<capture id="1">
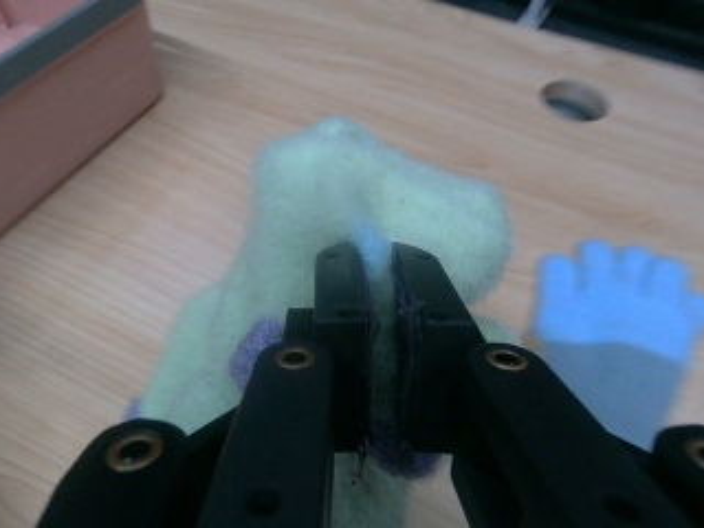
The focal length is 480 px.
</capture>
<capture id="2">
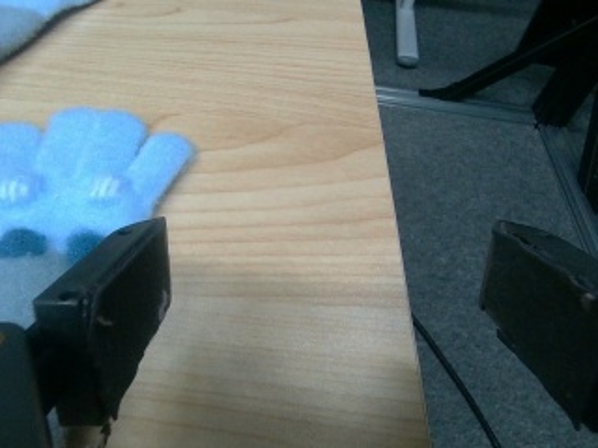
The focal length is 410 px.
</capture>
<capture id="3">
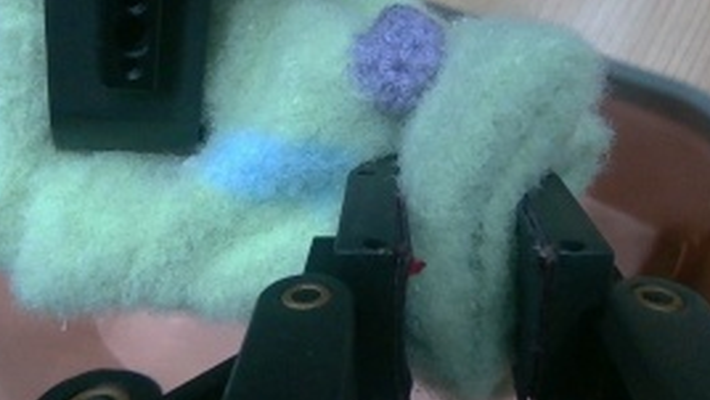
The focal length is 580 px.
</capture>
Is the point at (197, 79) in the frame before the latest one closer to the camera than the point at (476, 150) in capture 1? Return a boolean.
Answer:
true
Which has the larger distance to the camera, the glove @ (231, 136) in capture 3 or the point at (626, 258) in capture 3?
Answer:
the point at (626, 258) in capture 3
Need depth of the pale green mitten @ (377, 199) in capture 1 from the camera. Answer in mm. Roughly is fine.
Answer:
132 mm
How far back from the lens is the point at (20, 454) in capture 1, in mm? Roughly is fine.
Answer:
202 mm
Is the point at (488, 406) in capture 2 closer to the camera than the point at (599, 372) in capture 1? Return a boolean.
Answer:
false
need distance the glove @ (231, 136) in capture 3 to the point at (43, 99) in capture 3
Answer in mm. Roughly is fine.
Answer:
37 mm
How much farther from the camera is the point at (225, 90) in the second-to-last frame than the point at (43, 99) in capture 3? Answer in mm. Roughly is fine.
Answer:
84 mm
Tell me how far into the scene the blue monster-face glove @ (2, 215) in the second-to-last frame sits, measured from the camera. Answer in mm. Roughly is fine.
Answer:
123 mm
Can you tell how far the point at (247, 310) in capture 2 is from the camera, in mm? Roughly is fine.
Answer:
121 mm
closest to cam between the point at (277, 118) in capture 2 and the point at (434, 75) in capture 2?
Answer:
the point at (277, 118) in capture 2
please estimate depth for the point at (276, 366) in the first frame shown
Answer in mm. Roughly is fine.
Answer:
68 mm
